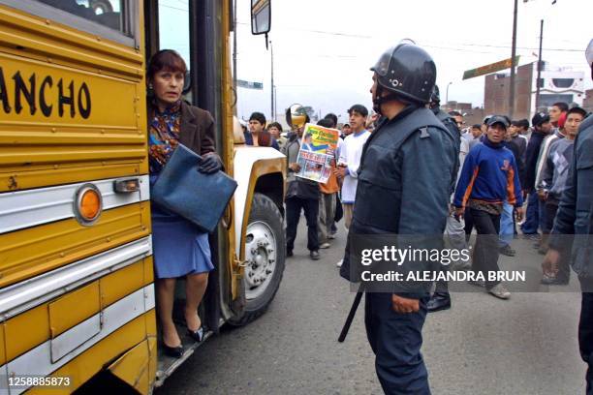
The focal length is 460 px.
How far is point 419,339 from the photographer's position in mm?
2117

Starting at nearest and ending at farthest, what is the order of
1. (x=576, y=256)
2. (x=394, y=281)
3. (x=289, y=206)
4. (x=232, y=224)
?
(x=394, y=281)
(x=576, y=256)
(x=232, y=224)
(x=289, y=206)

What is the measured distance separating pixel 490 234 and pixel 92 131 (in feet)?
12.8

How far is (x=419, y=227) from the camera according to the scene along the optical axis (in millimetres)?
1937

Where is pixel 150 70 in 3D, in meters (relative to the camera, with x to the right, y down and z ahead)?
(-0.78, -0.68, 2.45)

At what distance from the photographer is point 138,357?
6.49 ft

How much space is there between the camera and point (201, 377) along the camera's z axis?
3.07 metres

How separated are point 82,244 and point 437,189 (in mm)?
1419

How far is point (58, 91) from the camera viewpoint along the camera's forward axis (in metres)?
1.48

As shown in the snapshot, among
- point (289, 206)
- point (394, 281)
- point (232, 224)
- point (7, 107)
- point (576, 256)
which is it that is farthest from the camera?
point (289, 206)

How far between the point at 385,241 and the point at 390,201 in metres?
0.19

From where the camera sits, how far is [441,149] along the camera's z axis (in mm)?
1995

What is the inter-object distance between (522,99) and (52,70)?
263 ft

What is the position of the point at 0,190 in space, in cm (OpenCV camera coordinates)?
(-82, -2, 127)

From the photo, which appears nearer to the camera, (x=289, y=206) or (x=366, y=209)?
(x=366, y=209)

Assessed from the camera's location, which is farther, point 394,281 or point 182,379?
point 182,379

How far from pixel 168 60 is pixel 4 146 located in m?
1.30

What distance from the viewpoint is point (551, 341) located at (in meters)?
3.62

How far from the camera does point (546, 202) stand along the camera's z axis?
527 centimetres

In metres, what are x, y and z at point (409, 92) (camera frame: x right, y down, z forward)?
(0.52, -0.49, 2.12)

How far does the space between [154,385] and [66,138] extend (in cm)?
126

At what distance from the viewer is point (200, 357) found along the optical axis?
332 centimetres
